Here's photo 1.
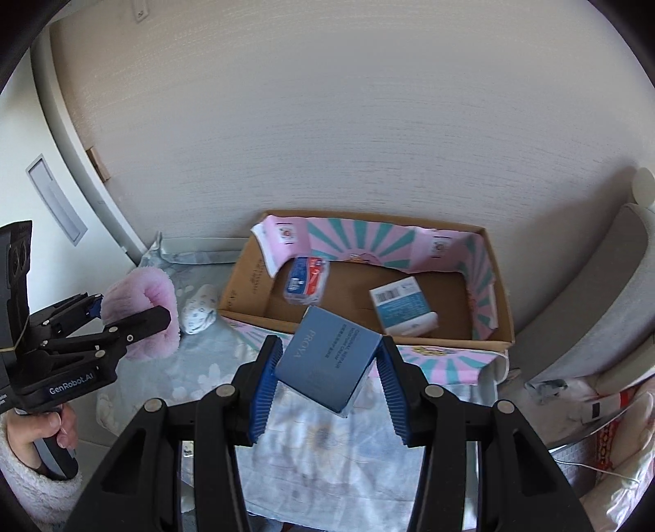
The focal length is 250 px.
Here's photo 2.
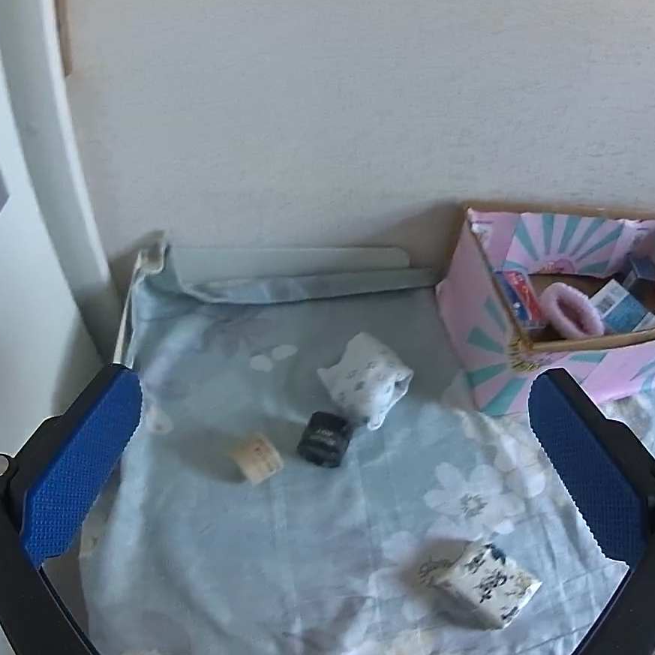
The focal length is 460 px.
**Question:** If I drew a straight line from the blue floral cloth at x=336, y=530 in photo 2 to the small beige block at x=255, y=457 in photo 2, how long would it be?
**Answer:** 8.5 centimeters

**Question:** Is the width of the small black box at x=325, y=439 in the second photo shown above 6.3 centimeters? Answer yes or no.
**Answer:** no

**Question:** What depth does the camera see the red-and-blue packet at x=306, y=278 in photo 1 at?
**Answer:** 34.8 centimeters

